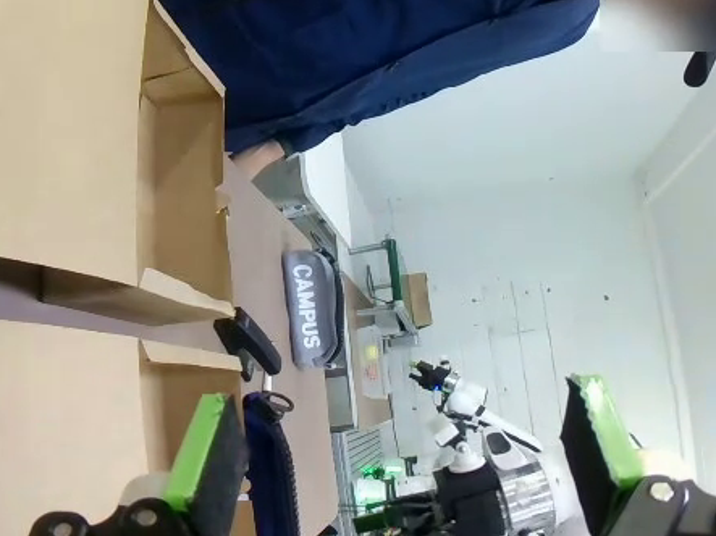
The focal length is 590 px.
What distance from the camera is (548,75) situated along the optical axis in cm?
270.8

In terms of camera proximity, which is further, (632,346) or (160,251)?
(632,346)

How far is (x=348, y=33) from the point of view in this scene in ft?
2.408

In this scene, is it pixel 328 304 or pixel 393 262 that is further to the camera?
pixel 393 262

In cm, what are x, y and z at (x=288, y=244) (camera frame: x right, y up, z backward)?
(-12.8, 4.2, -107.4)

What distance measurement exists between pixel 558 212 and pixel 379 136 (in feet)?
4.714

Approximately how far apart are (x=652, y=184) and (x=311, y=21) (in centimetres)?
345.1

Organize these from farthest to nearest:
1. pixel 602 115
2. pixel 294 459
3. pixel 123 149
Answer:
pixel 602 115 → pixel 294 459 → pixel 123 149

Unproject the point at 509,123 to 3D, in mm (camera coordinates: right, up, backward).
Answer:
(833, 794, -3086)

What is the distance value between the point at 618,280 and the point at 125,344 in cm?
379.3

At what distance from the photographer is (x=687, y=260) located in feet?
10.328

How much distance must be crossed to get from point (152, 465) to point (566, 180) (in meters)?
3.676

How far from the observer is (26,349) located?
27.3 cm

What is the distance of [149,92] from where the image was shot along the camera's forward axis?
1.834ft

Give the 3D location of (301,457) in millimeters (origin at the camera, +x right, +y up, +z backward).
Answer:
(-97, -320, -953)

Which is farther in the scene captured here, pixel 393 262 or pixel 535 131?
pixel 535 131

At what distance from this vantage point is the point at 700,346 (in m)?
3.064

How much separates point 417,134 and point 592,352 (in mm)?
1810

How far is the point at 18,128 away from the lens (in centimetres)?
28.9

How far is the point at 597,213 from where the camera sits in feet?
12.267

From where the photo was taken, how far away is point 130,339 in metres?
0.351

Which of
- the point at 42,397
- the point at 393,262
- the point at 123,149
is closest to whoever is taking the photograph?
the point at 42,397

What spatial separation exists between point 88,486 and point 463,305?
3561 millimetres
